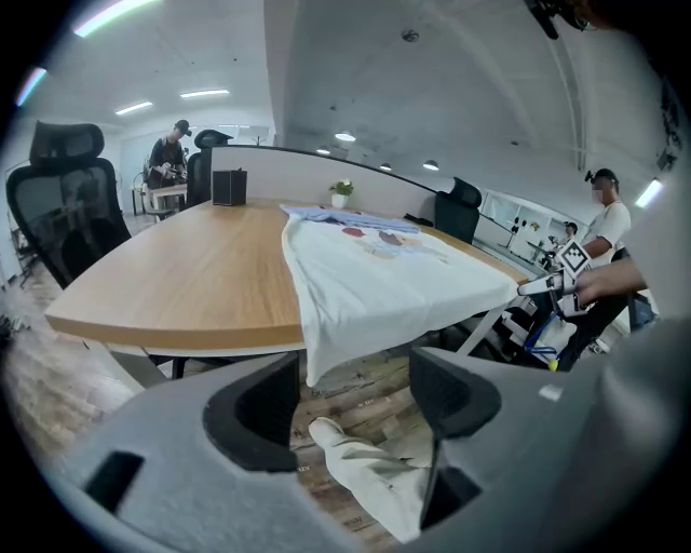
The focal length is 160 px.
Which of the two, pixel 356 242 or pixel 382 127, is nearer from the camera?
pixel 356 242

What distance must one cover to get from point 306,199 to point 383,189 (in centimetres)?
46.3

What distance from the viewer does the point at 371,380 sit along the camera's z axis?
0.80 meters

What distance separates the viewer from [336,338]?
140mm

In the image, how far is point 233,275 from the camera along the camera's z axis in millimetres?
156

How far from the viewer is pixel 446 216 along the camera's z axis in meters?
1.03

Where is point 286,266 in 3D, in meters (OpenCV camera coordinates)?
(-0.081, -0.009, 0.197)

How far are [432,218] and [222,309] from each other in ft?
4.49

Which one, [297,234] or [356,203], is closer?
[297,234]

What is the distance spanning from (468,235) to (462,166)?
16.443 feet

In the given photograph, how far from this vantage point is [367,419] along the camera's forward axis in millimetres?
609

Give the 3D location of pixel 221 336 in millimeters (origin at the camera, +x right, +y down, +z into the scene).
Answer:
(-99, 49, 101)

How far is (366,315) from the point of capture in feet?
0.49

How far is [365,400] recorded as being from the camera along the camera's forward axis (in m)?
0.69

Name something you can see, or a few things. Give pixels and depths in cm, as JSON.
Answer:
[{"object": "small plant", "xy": [342, 191], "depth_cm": 73.5}]

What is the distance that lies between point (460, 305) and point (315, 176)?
2.704ft

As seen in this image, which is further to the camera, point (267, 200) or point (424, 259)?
point (267, 200)

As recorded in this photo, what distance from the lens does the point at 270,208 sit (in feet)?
1.60
